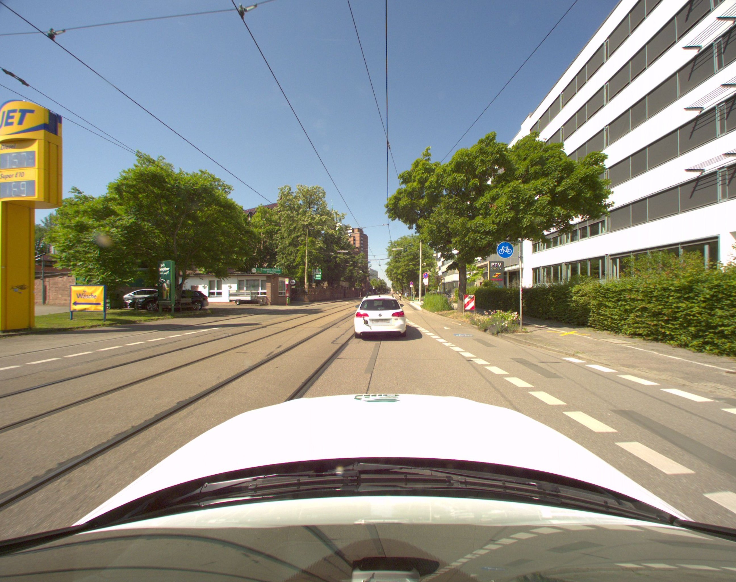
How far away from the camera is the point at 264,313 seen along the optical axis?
841 inches

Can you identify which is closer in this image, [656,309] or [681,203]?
[656,309]

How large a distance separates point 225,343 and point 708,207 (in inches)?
875

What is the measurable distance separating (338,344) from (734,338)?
9.13m

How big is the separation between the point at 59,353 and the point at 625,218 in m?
28.2

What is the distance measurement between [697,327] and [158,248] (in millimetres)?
26957

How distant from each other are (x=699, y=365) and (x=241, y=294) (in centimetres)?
3133

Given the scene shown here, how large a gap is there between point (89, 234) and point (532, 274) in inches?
1459

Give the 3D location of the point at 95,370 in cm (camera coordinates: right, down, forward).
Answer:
(-569, 164, 565)

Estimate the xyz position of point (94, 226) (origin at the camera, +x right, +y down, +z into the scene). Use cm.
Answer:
(-1548, -343, 1529)

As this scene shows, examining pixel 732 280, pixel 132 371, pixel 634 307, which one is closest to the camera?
pixel 132 371

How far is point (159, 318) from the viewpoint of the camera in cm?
1507

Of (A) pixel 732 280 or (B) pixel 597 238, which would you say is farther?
(B) pixel 597 238

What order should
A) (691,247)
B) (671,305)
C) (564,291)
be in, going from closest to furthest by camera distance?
(671,305)
(564,291)
(691,247)

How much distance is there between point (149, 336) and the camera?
10.1m

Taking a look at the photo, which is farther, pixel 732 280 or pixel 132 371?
pixel 732 280

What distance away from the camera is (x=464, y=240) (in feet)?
35.0

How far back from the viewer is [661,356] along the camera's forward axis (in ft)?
20.1

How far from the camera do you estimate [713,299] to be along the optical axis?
6.16 m

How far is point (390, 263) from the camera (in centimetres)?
5512

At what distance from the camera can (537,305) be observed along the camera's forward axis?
14.2 m

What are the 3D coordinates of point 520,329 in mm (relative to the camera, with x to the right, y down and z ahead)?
(5640, 1507, 10575)

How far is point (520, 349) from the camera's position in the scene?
7.32 meters
